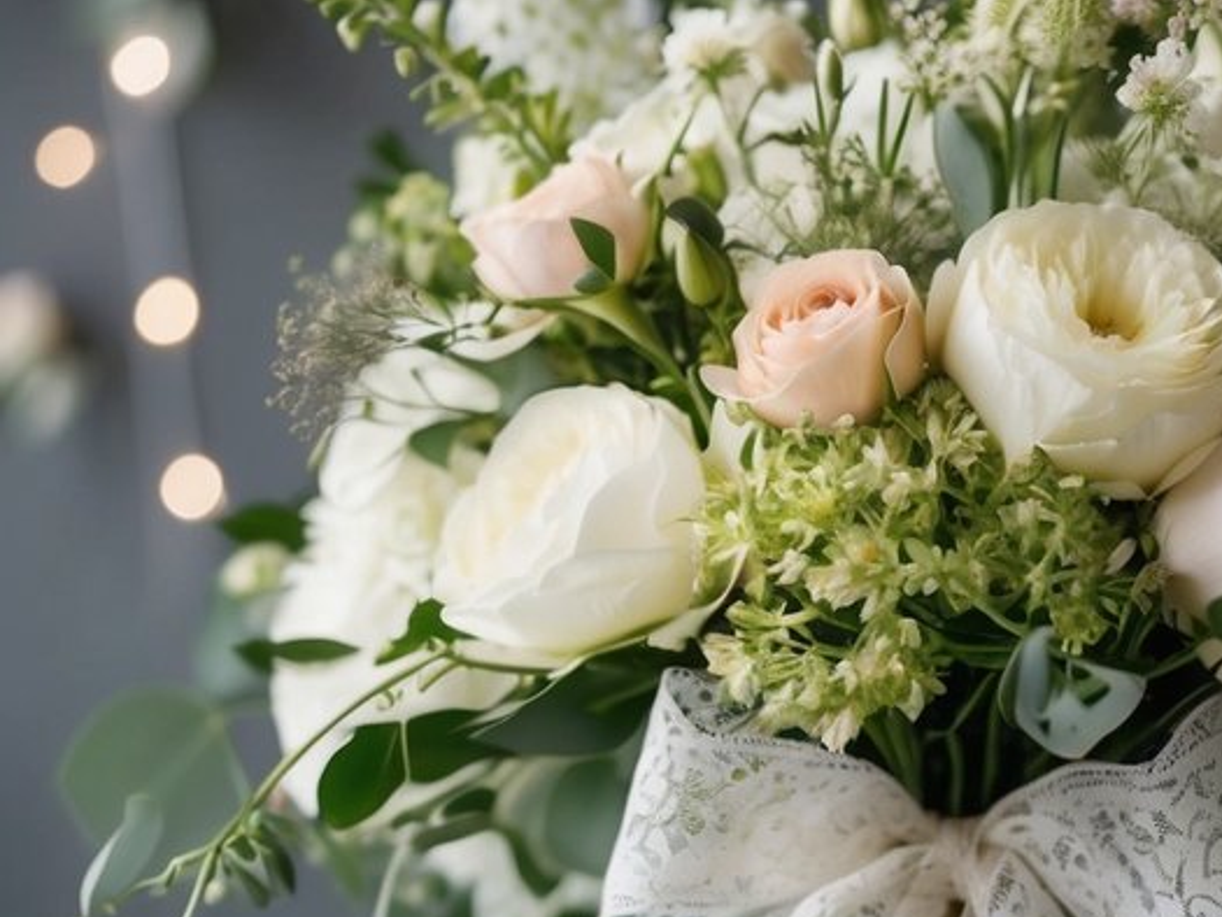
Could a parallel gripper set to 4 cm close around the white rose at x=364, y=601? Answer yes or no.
No.

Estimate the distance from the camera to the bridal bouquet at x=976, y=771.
Roughly 84.5 cm.

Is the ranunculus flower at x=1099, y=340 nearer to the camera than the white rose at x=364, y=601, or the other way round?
Pretty sure it's the ranunculus flower.

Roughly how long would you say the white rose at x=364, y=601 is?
I'd say 8.5 cm.

